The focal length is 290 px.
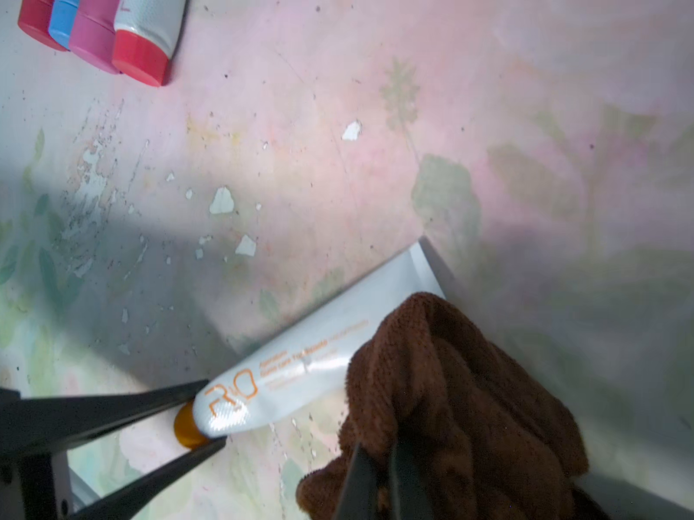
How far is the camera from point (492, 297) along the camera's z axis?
133 millimetres

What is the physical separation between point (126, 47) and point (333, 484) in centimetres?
27.5

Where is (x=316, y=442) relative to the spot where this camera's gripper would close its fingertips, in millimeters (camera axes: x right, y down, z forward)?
(-27, 47, 77)

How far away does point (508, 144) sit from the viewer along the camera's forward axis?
133 millimetres

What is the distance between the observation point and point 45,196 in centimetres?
30.9

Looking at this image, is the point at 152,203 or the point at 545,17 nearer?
the point at 545,17

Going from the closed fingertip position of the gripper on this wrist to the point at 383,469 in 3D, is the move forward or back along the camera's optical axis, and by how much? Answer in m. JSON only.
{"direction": "back", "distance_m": 0.024}

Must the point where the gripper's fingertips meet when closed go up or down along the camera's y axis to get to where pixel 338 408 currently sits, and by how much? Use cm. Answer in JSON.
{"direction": "down", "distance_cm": 2.6}

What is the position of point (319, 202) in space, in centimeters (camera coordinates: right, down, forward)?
(-1.5, -3.2, 17.7)

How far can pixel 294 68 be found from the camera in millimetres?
189

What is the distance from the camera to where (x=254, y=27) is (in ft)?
0.67

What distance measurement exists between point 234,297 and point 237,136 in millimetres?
101

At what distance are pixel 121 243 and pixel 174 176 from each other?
0.08 meters

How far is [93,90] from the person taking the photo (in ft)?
0.92

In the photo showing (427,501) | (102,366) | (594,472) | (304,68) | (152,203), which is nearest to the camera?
(427,501)

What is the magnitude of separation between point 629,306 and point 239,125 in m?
0.23

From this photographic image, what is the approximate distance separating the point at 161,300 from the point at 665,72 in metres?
0.31

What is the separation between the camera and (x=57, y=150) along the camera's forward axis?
0.994ft

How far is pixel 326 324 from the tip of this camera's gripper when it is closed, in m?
0.07

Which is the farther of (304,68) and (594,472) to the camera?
(304,68)

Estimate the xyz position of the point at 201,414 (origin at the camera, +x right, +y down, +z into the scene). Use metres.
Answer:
(-0.082, 0.083, 0.173)

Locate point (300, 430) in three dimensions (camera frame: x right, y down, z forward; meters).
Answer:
(-0.027, 0.095, 0.176)

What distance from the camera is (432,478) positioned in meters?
0.07

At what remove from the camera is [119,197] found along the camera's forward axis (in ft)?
0.85

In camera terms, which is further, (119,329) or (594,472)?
(119,329)

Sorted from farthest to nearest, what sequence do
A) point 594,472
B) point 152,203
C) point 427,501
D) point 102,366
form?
point 102,366 > point 152,203 > point 594,472 > point 427,501

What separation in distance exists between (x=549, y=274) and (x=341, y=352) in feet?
0.34
